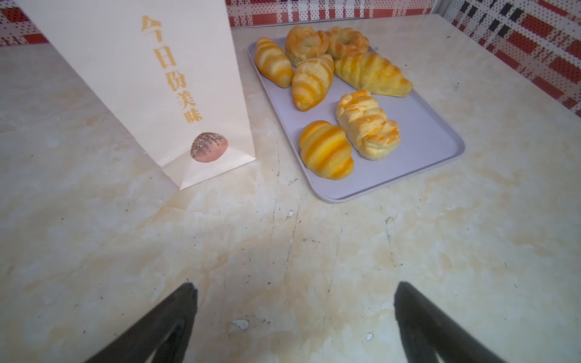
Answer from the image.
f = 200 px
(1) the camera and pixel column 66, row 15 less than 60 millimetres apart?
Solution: no
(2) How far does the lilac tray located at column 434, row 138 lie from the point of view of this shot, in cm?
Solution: The depth is 34.0 centimetres.
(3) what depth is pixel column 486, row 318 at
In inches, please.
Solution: About 8.5 inches.
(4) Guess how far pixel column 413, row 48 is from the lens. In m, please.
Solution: It's about 0.496 metres away.
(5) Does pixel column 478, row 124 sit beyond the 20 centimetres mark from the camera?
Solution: yes
